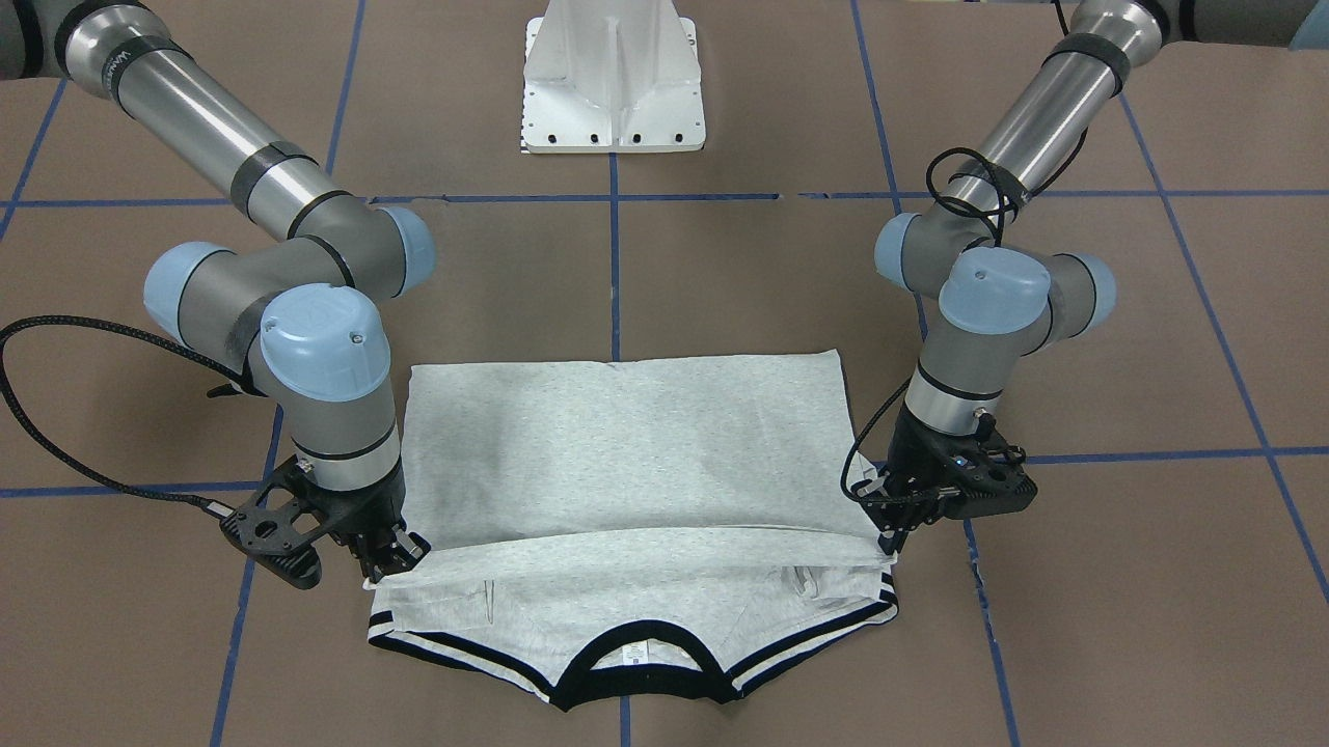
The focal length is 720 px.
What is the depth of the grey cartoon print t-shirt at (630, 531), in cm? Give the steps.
Physical size ≈ 38.6 cm
Edges: (622, 358), (637, 704)
Apparent size = √((637 - 622)² + (704 - 358)²) = 346 px
Depth = focal length × physical size / apparent size = 720 × 38.6 / 346 = 80.3 cm
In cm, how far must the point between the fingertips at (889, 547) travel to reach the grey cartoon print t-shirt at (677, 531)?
22.7
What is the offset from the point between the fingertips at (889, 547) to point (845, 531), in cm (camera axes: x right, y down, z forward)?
-4.3, -1.3, 1.6
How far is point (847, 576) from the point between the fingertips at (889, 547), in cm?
5.4
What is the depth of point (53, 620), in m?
0.746
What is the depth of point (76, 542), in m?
0.779
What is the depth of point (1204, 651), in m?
0.779
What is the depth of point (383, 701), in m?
0.725
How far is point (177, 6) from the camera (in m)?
1.119
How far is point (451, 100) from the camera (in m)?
1.062
